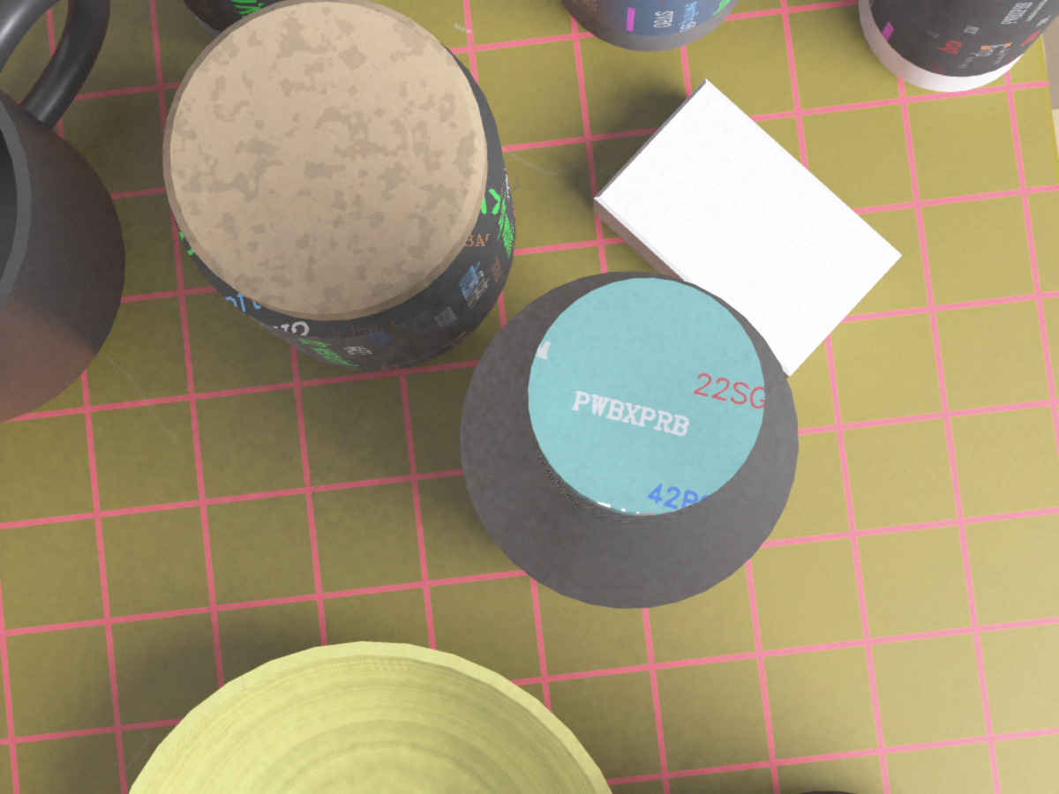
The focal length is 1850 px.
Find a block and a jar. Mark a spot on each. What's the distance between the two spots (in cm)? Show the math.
Block: at (745, 224), depth ~ 44.6 cm
Jar: at (341, 183), depth ~ 37.0 cm
Gap across the image ~ 9.0 cm
Depth gap = 44.6 - 37.0 = 7.6 cm
Total distance = sqrt(gap across the image**2 + depth gap**2) = sqrt(9.0**2 + 7.6**2) = 11.8 cm
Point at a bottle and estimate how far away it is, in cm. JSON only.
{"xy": [629, 439], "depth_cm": 23.4}
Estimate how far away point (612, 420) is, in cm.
23.4
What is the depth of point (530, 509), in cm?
30.2
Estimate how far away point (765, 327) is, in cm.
44.4
